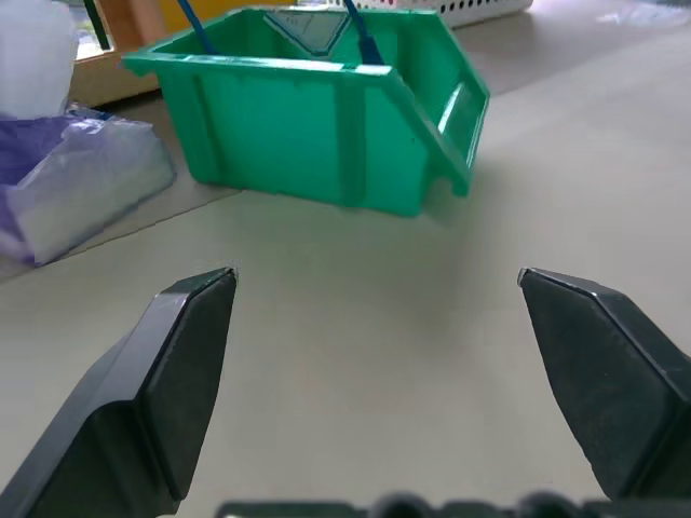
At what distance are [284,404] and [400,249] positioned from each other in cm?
9.8

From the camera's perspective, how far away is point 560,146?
0.288m

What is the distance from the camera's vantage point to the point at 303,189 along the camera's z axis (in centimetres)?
24.3

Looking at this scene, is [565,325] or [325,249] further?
[325,249]

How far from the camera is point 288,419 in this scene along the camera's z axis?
146mm

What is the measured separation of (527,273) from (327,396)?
0.278ft

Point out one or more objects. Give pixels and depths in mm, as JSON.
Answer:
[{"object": "bin", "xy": [325, 108], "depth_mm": 201}]

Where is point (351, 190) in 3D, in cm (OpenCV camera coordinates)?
(0.3, -3.7, 22.6)

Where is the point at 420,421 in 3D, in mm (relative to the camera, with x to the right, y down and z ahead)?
(26, 55, 146)

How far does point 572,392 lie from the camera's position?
8.2cm

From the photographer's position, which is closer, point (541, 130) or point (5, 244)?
point (5, 244)

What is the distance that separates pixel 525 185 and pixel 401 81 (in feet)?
0.382

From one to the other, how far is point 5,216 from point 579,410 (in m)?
0.241

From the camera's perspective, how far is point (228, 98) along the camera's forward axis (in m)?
0.216

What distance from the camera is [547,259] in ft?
0.679

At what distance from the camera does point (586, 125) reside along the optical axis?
30.8 cm

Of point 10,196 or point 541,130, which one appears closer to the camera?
point 10,196

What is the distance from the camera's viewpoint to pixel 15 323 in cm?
18.1
